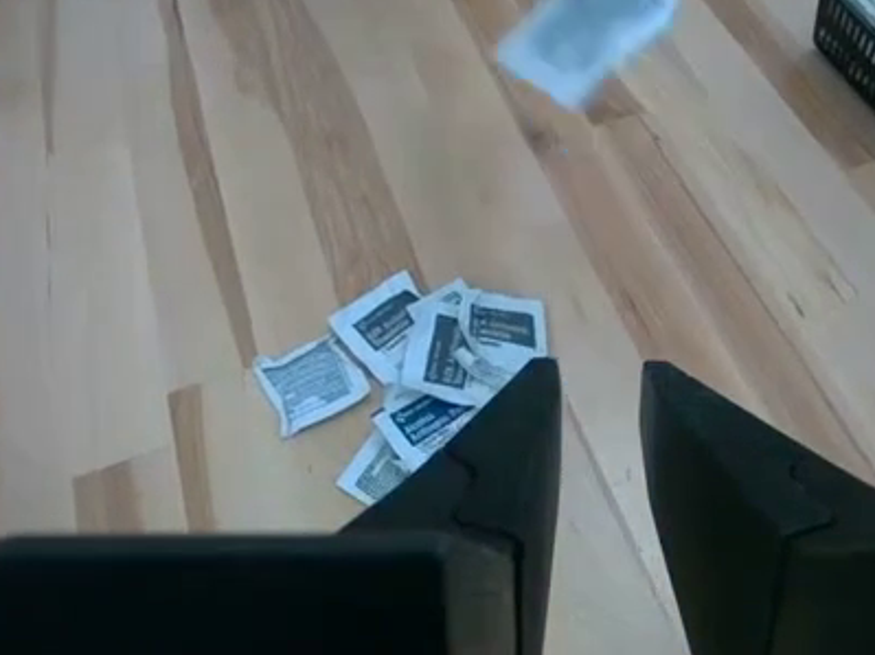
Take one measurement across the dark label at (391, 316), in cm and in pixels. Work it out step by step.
Actual span ≈ 3.3 cm
Opposite edges: (367, 341), (414, 294)
Span in the image = √((414 − 367)² + (341 − 294)²) = 66 px
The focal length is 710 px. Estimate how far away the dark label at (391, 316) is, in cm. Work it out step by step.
Depth = focal length × actual span / span in the image = 710 × 3.3 / 66 = 35.5 cm
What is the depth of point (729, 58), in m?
0.487
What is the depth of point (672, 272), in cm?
38.8
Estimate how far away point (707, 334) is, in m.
0.369
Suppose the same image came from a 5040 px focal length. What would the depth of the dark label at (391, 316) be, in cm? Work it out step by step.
Depth = focal length × actual span / span in the image = 5040 × 3.3 / 66 = 252.0 cm
